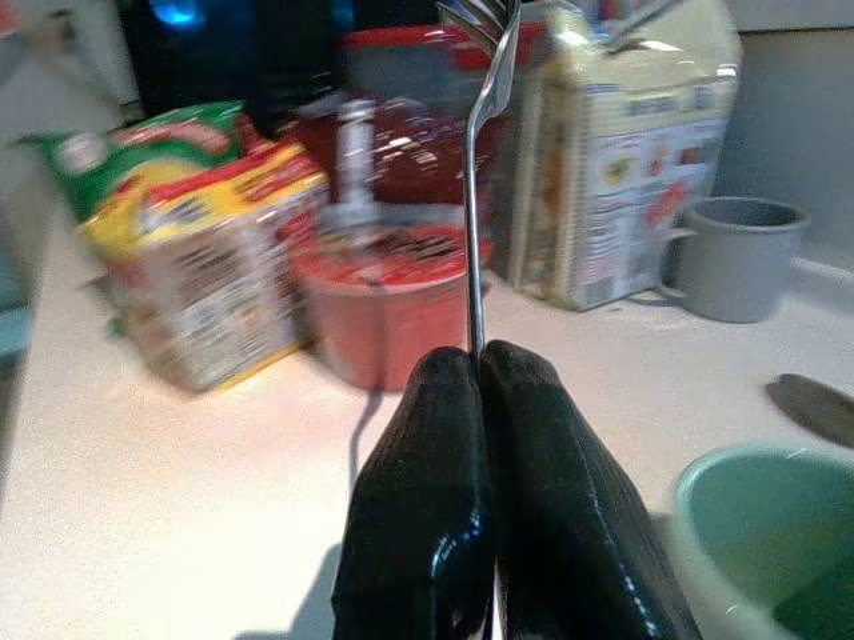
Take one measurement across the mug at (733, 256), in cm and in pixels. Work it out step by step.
Physical size ≈ 9.3 cm
Endpoints: (666, 232), (787, 276)
Apparent size = √((787 - 666)² + (276 - 232)²) = 129 px
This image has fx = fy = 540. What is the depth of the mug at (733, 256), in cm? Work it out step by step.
Distance from the camera = focal length × physical size / apparent size = 540 × 9.3 / 129 = 38.9 cm
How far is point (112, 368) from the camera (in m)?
0.389
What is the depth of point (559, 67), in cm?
37.5
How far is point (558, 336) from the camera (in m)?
0.424
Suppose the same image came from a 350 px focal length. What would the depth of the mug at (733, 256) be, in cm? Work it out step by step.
Distance from the camera = focal length × physical size / apparent size = 350 × 9.3 / 129 = 25.2 cm
